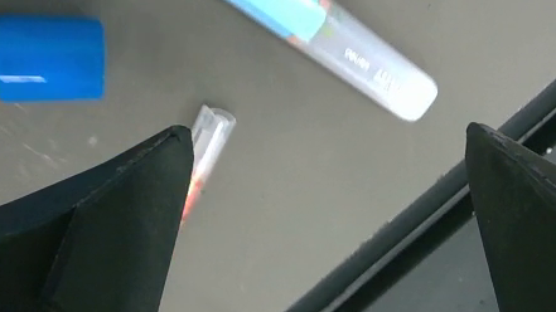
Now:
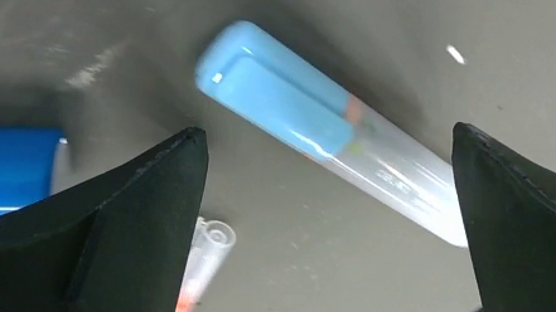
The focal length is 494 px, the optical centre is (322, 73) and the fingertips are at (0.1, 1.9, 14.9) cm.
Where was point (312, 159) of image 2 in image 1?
[292, 44]
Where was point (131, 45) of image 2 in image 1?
out of view
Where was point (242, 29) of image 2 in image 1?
out of view
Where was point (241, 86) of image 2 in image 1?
out of view
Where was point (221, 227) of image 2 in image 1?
[223, 113]
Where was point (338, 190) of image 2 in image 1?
[314, 74]
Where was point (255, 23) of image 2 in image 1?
out of view
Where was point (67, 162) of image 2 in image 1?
[111, 52]
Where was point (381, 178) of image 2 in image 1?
[347, 58]
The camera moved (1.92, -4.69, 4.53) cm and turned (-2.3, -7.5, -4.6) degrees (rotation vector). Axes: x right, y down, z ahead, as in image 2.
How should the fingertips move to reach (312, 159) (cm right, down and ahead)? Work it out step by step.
Same point in image 1: (292, 44)
Lens distortion: small
With the camera's turn undone = (292, 44) rotated by (2.3, 7.5, 4.6) degrees = (360, 24)
Parallax in y = 24 - 159 = -135 px
Pixels from centre = 24 - 73 = -49 px
Depth = (focal length * move down - pixels from centre * move ahead) / parallax = (494 * (-4.69) - (-49) * 4.53) / (-135) = (-2316.86 - (-221.97)) / (-135) = -2094.89 / (-135) = 15.5 cm
Right of the camera = (x - centre x) * depth / focal length = (312 - 322) * 15.5 / 494 = -0.3 cm
Down from the camera = (y - centre y) * depth / focal length = (159 - 73) * 15.5 / 494 = 2.7 cm
Offset = (right, down, depth) - fingertips = (-0.3, 2.7, 15.5) - (0.1, 1.9, 14.9) = (-0.4, 0.8, 0.6) cm
Is that point where the fingertips would close? maybe
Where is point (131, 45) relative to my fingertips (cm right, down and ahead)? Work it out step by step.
Same point in image 1: out of view, so can't triangulate
Estimated depth ~ 13.5 cm
Right of the camera = (x - centre x) * depth / focal length = (131 - 322) * 13.5 / 494 = -5.2 cm
Down from the camera = (y - centre y) * depth / focal length = (45 - 73) * 13.5 / 494 = -0.8 cm
Offset = (right, down, depth) - fingertips = (-5.2, -0.8, 13.5) - (0.1, 1.9, 14.9) = (-5.3, -2.7, -1.4) cm
Is that point where the fingertips would close? no
